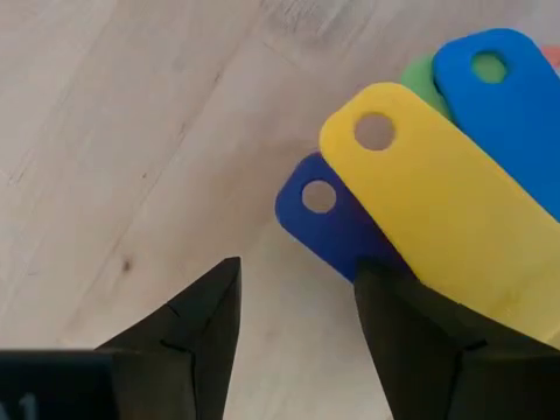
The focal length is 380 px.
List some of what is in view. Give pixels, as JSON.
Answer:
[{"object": "navy handle", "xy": [326, 217]}]

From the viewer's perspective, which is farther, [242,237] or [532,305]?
[242,237]

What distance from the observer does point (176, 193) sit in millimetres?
146

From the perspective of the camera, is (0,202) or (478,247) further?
(0,202)

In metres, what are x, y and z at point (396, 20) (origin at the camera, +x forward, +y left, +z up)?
(0.159, -0.048, 0.079)

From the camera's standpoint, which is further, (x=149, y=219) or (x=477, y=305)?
(x=149, y=219)

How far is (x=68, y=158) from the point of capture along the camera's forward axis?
0.14 meters

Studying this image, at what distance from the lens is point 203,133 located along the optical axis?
5.80 inches

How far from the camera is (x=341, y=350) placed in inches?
6.38

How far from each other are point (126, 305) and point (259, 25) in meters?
0.12

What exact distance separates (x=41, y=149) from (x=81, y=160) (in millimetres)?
15

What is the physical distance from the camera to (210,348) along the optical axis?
0.07m

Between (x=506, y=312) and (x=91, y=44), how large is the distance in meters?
0.16

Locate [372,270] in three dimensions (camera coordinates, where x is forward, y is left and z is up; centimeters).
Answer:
(9.5, -2.3, -1.5)

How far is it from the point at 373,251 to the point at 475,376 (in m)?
0.05

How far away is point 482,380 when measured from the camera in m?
0.05

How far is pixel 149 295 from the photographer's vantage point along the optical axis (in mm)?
146

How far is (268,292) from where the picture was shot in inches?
6.10
